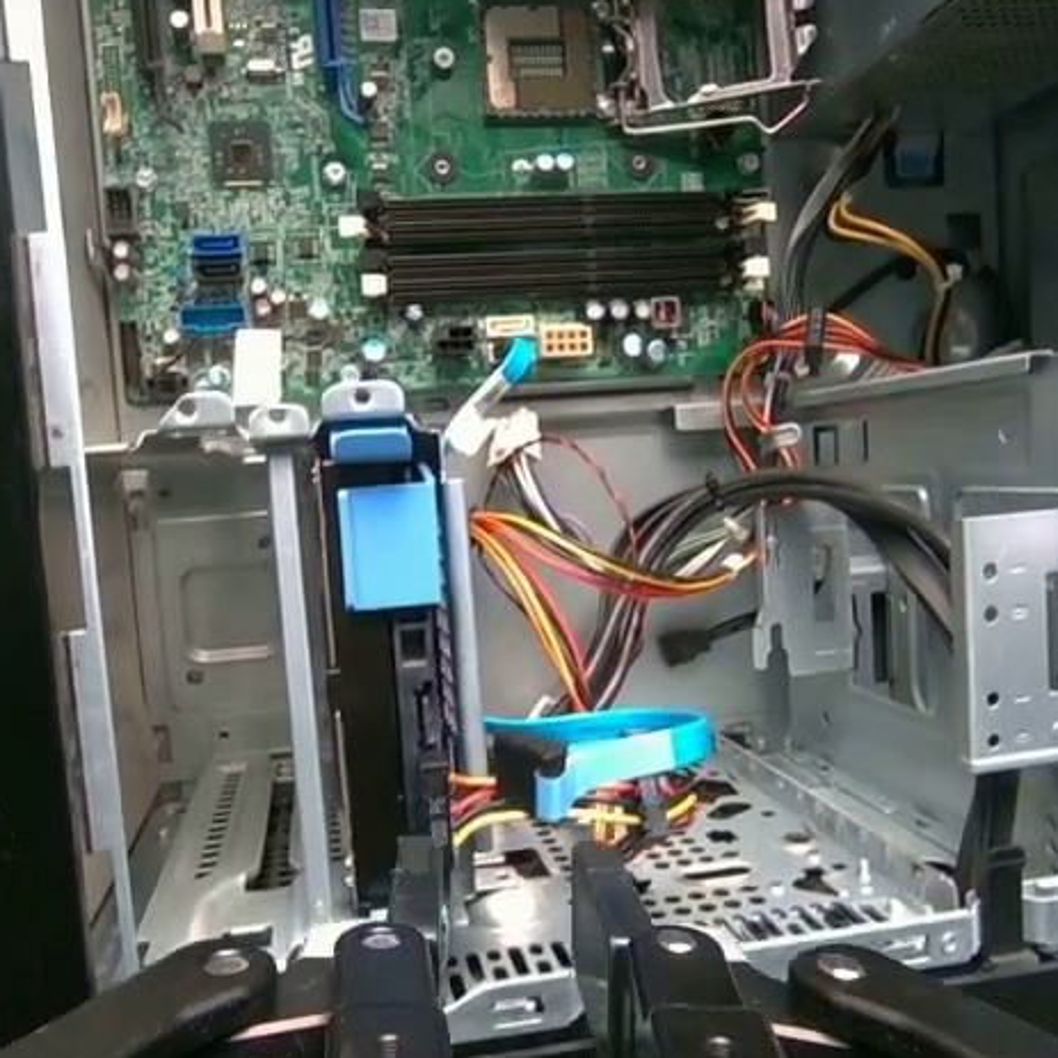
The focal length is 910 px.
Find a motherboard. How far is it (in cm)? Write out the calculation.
Location: (371, 172)
Endpoints: (103, 189), (759, 189)
Size in pixels = 759 − 103 = 656 px
Real size ≈ 23.6 cm
Depth = focal length × real size ÷ size in pixels = 910 × 23.6 ÷ 656 = 32.7 cm
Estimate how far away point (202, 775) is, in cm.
34.3
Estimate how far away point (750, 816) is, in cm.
29.9
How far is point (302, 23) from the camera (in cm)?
32.1
